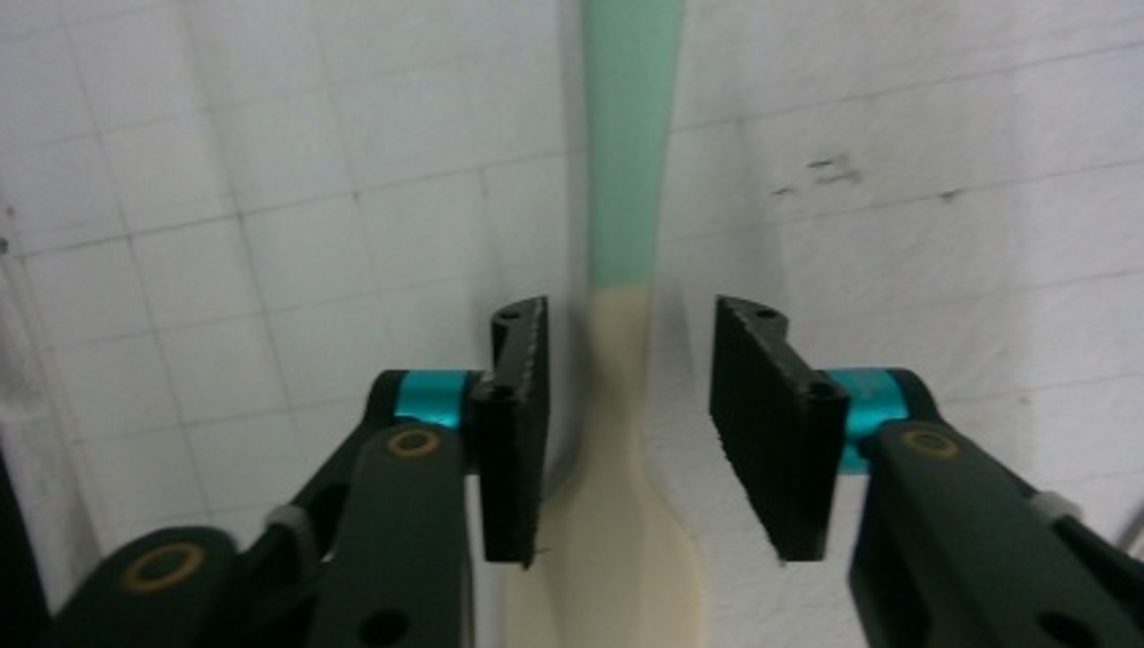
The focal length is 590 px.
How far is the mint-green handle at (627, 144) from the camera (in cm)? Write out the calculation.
Physical size ≈ 1.4 cm
Edge pixels: (589, 144), (665, 144)
Size in the image = 665 - 589 = 76 px
Distance from the camera = focal length * physical size / size in the image = 590 * 1.4 / 76 = 10.9 cm
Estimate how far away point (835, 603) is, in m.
0.119
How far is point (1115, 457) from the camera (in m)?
0.111
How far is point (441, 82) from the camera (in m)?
0.106
